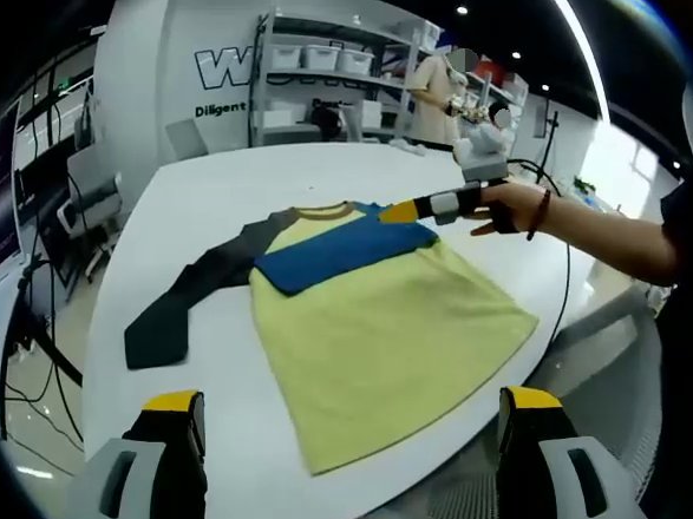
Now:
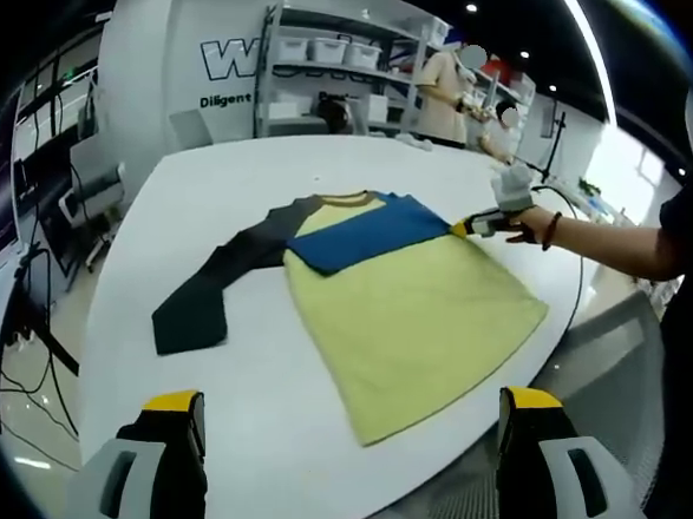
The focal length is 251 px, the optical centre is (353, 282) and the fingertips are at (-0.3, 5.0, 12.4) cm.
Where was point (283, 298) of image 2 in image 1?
[245, 319]
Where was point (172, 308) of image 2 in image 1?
[142, 325]
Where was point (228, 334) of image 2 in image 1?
[189, 353]
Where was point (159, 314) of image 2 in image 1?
[131, 331]
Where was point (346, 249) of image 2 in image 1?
[315, 266]
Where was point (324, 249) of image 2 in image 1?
[290, 267]
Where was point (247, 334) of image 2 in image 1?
[207, 354]
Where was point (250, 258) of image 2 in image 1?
[218, 277]
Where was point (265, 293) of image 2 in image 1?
[228, 313]
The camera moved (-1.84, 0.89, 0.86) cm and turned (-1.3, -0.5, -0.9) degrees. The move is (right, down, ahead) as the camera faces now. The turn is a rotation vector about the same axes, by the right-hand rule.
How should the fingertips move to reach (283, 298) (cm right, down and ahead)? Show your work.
In image 1: (245, 319)
Lens distortion: too large to triangulate
Depth by eye ≈ 28.7 cm
Right of the camera ≈ -8.3 cm
Down from the camera ≈ 1.9 cm
From the fingertips = (right, down, depth) − fingertips = (-8.3, 1.9, 28.7) − (-0.3, 5.0, 12.4) = (-8.0, -3.1, 16.3) cm
Would closing now pinch that exact spot? no
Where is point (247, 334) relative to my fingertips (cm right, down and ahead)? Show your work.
In image 1: (207, 354)
Lens distortion: too large to triangulate
Depth by eye ≈ 24.2 cm
Right of the camera ≈ -11.1 cm
Down from the camera ≈ 5.5 cm
From the fingertips = (right, down, depth) − fingertips = (-11.1, 5.5, 24.2) − (-0.3, 5.0, 12.4) = (-10.8, 0.5, 11.8) cm
Would closing now pinch that exact spot? no
